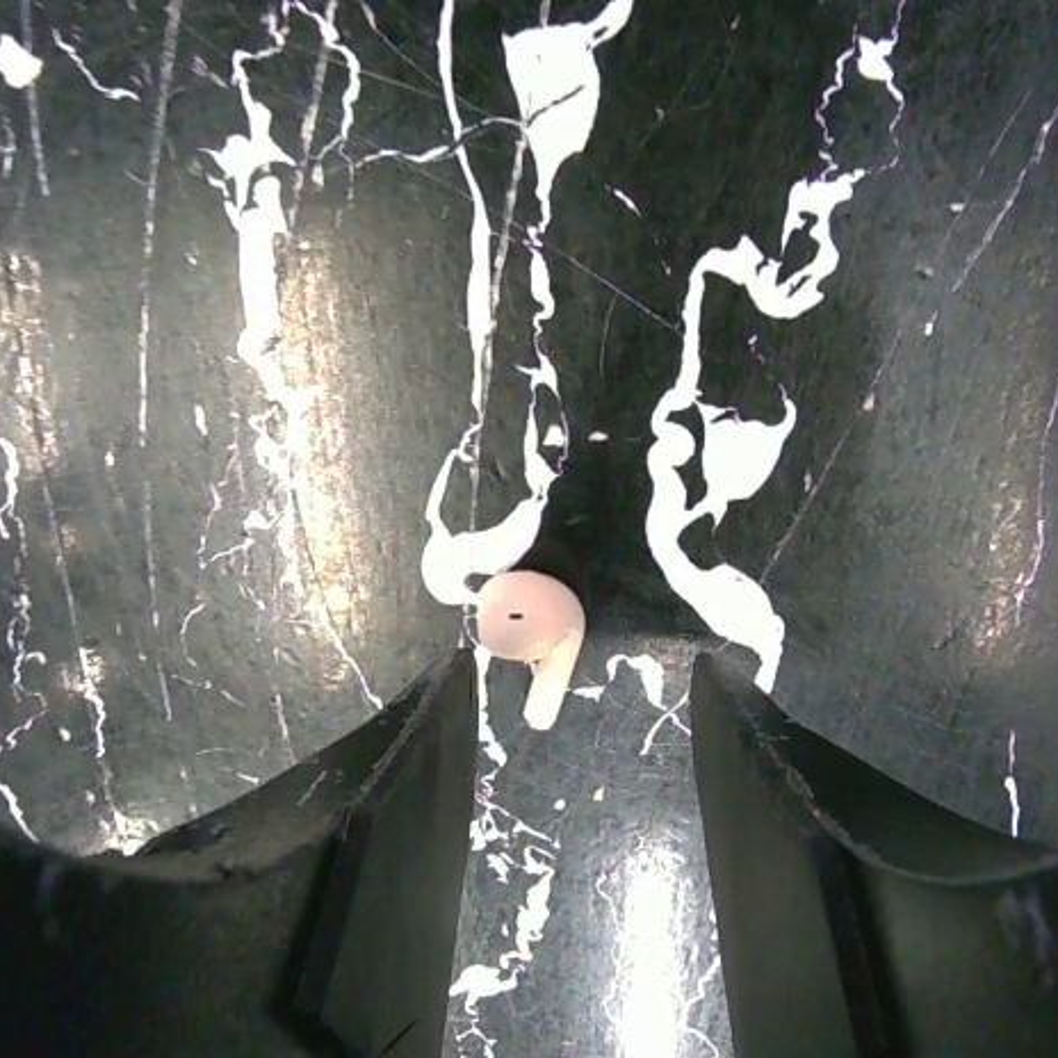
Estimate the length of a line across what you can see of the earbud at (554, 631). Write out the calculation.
Real span ≈ 1.5 cm
Edges: (510, 658), (583, 615)
Span in the image = sqrt((583 - 510)^2 + (658 - 615)^2) = 85 px
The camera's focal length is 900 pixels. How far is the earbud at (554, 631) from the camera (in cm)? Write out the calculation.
Depth = focal length * real span / span in the image = 900 * 1.5 / 85 = 15.9 cm
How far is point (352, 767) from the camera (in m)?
0.095
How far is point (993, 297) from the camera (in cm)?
13.6
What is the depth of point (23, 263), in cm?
14.2
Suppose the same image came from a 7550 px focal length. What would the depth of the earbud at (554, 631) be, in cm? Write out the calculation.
Depth = focal length * real span / span in the image = 7550 * 1.5 / 85 = 133.2 cm
